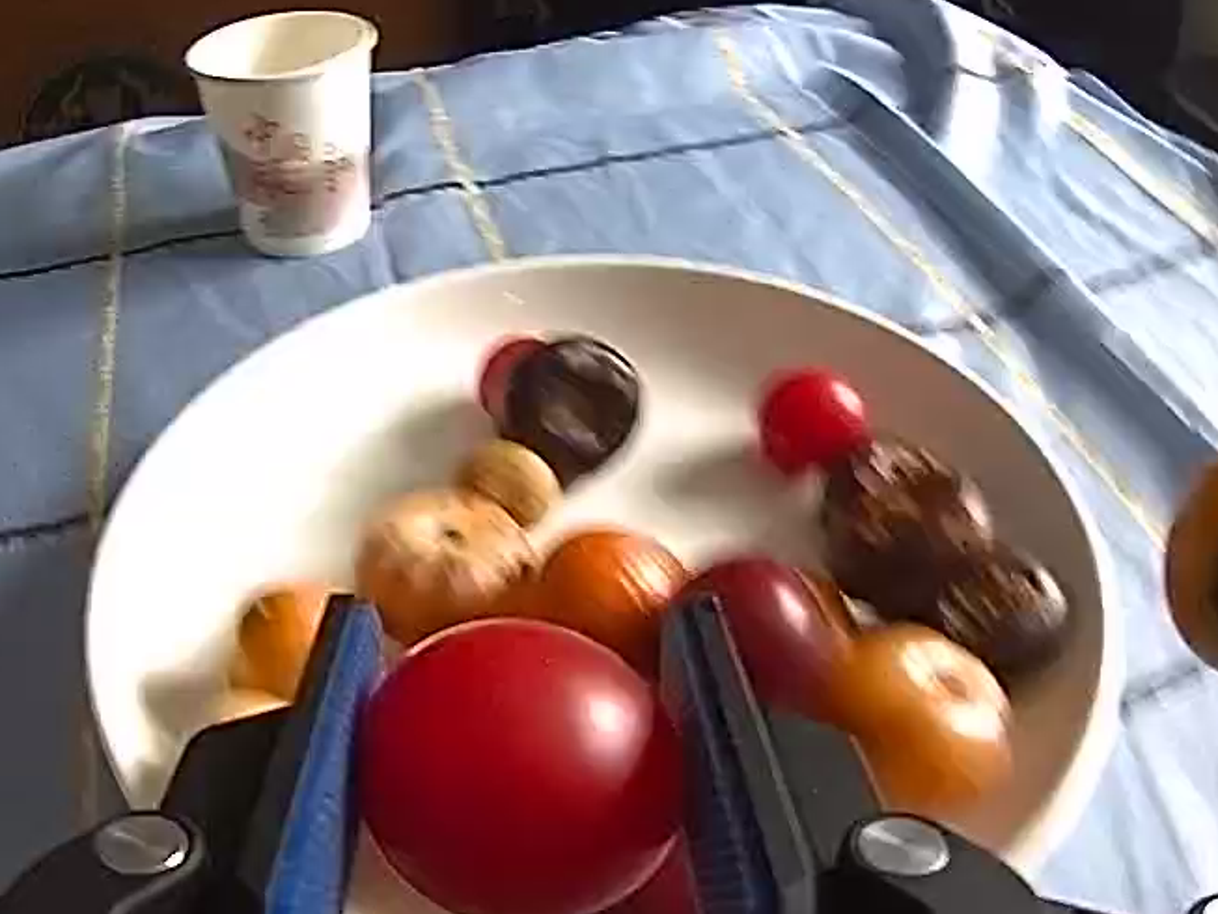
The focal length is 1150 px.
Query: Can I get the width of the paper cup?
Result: About 6 cm
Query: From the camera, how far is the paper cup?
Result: About 43 cm
